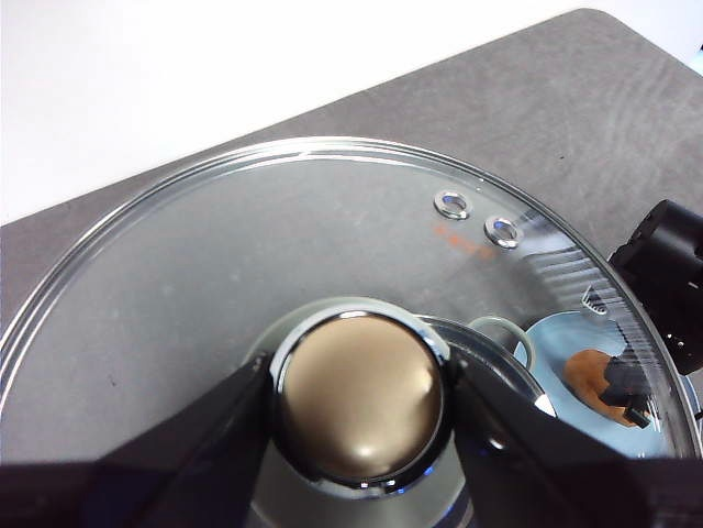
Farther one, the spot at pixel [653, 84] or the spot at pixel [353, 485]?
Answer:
spot at pixel [653, 84]
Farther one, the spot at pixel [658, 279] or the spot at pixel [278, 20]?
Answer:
spot at pixel [278, 20]
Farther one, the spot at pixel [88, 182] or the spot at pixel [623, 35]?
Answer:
spot at pixel [623, 35]
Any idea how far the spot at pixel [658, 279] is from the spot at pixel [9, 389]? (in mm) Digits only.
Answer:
412
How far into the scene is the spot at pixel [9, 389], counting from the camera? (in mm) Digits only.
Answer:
172
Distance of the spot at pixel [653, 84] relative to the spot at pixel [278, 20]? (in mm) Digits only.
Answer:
669
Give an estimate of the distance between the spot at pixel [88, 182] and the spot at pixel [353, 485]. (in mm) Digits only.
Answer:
719
